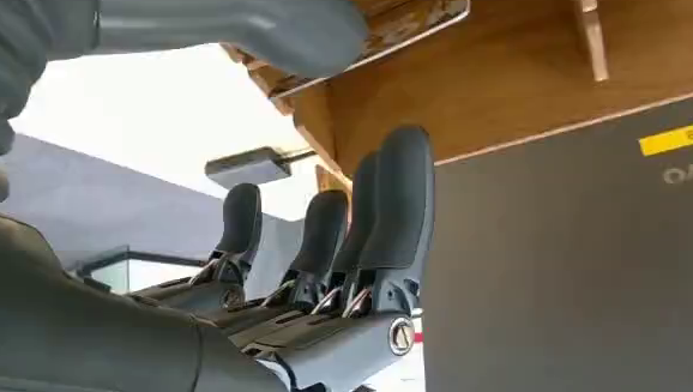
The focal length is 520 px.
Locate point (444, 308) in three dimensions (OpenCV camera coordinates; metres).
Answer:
(0.060, 0.069, 0.311)

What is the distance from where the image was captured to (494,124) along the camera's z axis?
17.9 centimetres

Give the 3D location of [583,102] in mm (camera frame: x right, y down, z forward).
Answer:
(77, -30, 167)

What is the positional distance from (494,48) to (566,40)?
24mm

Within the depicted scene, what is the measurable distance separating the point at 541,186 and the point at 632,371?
0.119m

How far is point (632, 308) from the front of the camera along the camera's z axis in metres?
0.258

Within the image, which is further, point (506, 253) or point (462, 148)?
point (506, 253)

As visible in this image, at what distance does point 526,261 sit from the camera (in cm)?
30.0

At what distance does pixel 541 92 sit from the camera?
175 mm

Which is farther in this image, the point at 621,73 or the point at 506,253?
the point at 506,253

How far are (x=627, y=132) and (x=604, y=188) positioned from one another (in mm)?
39

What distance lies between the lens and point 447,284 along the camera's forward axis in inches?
12.51

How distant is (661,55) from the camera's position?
16.2 cm

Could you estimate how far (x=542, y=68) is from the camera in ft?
0.580

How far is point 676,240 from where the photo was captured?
0.263 m

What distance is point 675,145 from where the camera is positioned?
28.6cm

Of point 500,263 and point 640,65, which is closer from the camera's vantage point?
point 640,65

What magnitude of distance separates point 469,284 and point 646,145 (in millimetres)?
131

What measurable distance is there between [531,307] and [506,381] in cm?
4.3

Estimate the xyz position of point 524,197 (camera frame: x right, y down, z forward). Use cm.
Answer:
(11.1, 0.1, 32.0)

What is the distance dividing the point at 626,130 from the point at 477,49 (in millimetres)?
168
